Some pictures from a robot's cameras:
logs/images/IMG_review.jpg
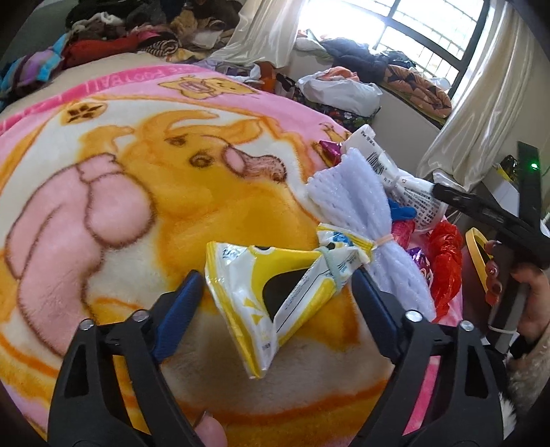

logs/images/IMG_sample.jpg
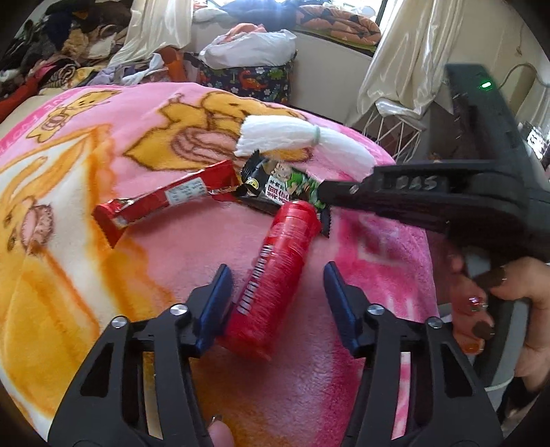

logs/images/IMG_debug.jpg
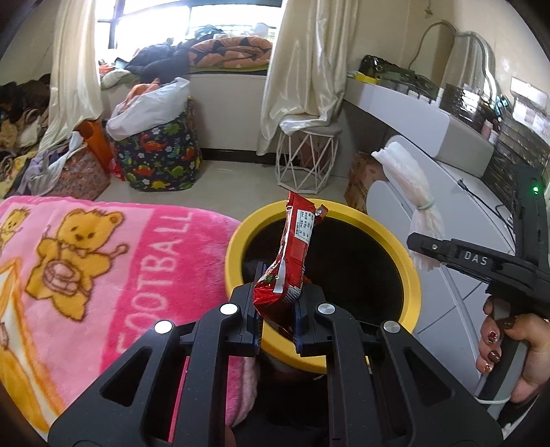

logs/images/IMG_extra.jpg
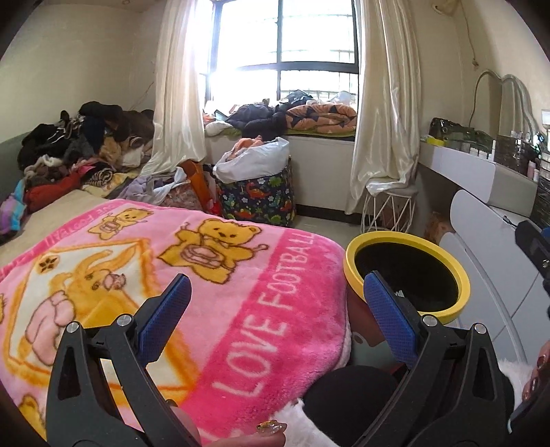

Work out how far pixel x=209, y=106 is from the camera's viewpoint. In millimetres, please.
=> about 2021 millimeters
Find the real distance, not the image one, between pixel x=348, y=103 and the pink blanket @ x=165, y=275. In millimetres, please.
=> about 1697 millimeters
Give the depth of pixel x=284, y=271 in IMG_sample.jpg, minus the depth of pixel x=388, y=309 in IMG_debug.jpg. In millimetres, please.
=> -158 millimeters
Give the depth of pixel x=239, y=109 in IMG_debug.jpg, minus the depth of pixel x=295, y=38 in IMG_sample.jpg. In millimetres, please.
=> 379 millimeters
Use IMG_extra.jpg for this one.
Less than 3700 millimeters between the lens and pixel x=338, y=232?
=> yes
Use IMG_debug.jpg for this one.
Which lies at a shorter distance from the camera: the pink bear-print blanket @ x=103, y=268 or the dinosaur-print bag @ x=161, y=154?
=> the pink bear-print blanket
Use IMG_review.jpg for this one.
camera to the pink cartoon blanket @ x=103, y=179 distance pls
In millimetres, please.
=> about 138 millimeters
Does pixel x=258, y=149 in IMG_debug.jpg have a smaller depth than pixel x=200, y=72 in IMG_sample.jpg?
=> no
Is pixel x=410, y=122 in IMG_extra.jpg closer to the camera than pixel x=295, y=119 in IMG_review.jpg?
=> no
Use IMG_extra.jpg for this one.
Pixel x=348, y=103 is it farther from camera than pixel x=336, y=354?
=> yes
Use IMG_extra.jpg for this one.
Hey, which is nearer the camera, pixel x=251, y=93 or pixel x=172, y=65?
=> pixel x=172, y=65
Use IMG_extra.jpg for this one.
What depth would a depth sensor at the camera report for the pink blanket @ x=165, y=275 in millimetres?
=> about 333 millimeters
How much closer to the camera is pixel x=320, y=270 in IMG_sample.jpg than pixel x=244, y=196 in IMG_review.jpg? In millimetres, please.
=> 25 millimeters
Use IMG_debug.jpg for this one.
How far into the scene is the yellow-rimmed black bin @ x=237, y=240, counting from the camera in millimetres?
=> about 266 millimeters
